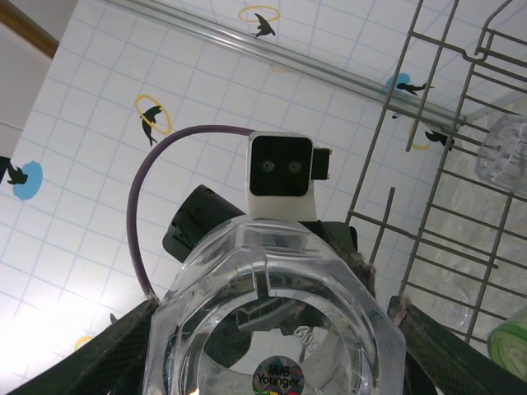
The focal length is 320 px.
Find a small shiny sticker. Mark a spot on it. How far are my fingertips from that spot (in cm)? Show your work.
Where the fingertips would meet: pixel (273, 315), depth ≈ 9.5 cm
Small shiny sticker: pixel (278, 376), depth ≈ 8.7 cm
Ahead = object depth - fingertip depth = 8.7 - 9.5 = -0.8 cm
Right of the fingertips ≈ 0.1 cm
Down from the fingertips ≈ 1.4 cm
Total distance = √(ahead² + right² + down²) = √((-0.8)² + 0.1² + 1.4²) = 1.6 cm
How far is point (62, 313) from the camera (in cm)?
74.1
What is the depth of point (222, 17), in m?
0.712
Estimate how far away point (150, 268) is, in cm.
74.4
